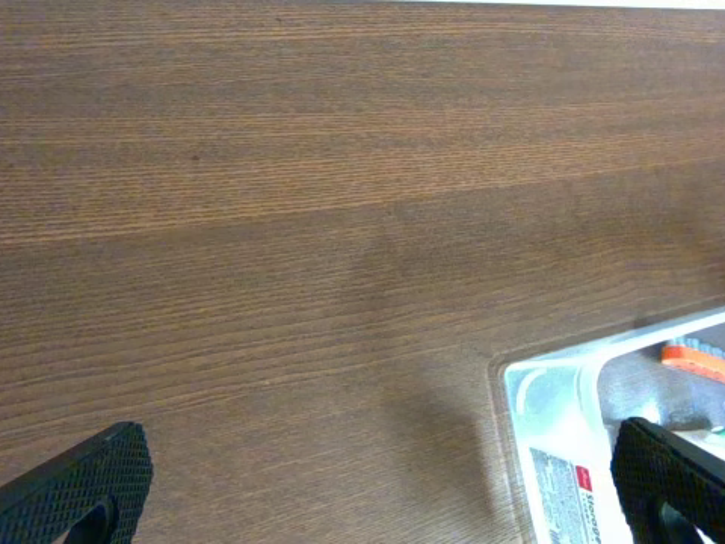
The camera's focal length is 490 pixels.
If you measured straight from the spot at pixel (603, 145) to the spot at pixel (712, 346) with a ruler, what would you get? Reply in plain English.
Somewhere around 7.2 in.
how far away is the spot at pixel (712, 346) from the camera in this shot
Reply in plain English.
Somewhere near 14.7 in.
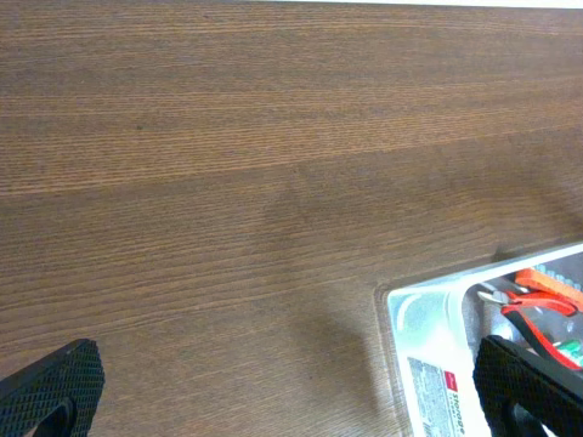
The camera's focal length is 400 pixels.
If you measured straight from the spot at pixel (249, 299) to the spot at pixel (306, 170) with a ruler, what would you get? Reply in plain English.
Somewhere around 4.6 in.
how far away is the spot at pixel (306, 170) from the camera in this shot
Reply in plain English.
Somewhere near 13.1 in.
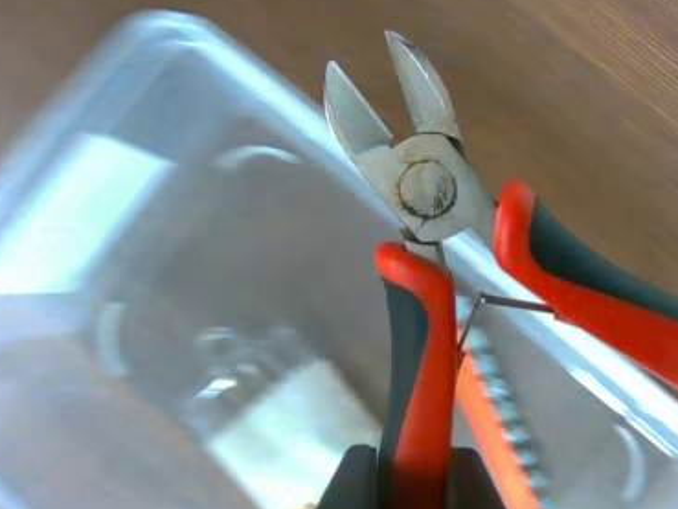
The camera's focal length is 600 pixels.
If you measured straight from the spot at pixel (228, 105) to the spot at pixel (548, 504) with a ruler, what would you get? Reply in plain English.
Somewhere around 10.4 in.
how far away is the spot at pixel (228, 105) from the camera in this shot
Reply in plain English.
Somewhere near 12.3 in.
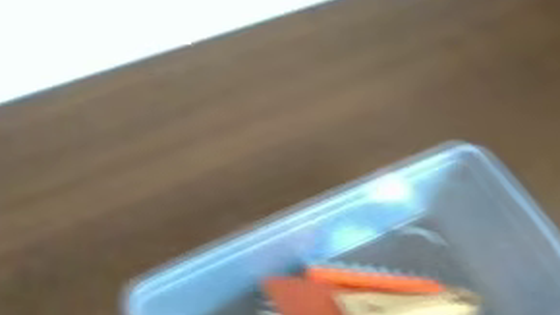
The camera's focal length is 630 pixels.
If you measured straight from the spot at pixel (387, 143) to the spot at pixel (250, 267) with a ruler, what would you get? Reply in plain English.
Somewhere around 9.0 in.
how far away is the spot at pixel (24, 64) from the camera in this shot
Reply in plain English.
Somewhere near 22.7 in.
